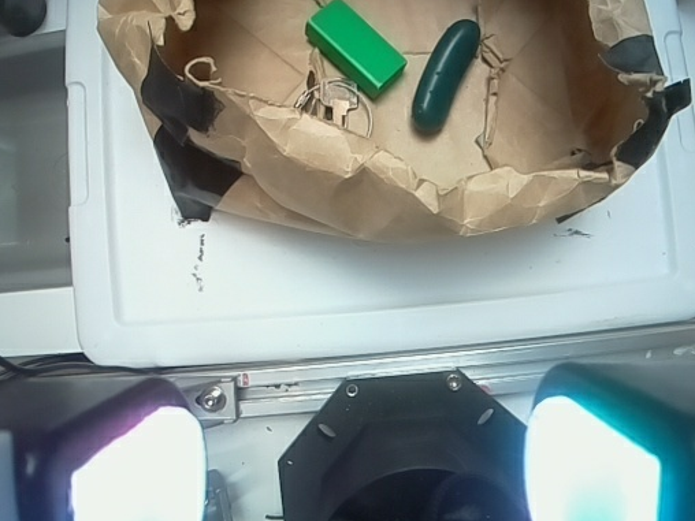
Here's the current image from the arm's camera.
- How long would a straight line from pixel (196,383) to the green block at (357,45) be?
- 10.7 inches
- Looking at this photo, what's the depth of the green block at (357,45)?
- 12.2 inches
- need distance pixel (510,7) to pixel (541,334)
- 9.6 inches
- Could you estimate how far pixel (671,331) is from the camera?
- 13.2 inches
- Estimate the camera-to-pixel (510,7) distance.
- 12.5 inches
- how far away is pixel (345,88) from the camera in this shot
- 12.6 inches
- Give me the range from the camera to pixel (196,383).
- 13.3 inches
